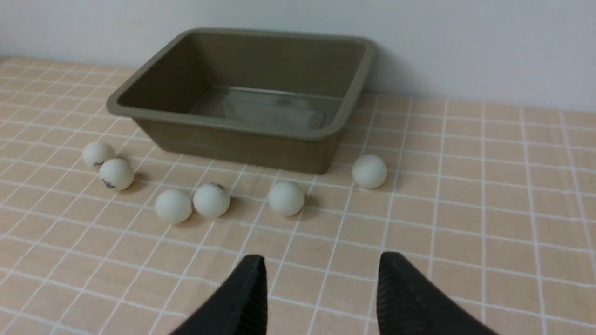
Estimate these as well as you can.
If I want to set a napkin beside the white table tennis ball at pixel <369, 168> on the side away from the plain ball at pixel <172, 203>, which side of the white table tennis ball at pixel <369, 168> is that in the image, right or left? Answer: right
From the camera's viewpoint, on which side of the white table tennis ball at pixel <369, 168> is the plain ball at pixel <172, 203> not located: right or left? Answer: right
